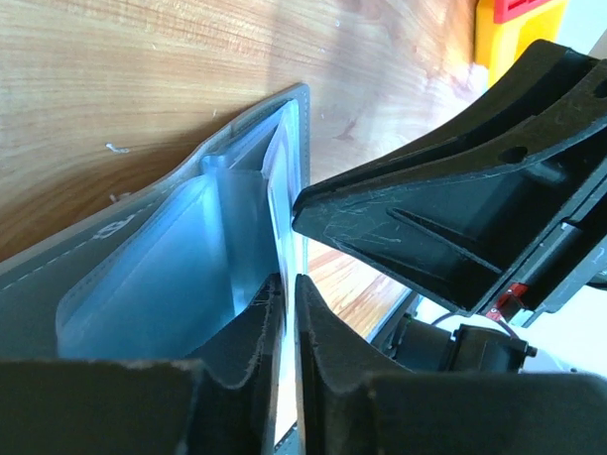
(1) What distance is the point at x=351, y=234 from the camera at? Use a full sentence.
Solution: Measured from the camera, the point at x=351, y=234 is 167 millimeters away.
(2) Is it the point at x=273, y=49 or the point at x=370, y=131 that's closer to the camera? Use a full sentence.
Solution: In the comparison between the point at x=273, y=49 and the point at x=370, y=131, the closer to the camera is the point at x=273, y=49.
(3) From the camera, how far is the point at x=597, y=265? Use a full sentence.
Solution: The point at x=597, y=265 is at a depth of 155 millimeters.
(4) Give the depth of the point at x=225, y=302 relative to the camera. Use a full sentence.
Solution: In camera coordinates, the point at x=225, y=302 has a depth of 152 millimeters.
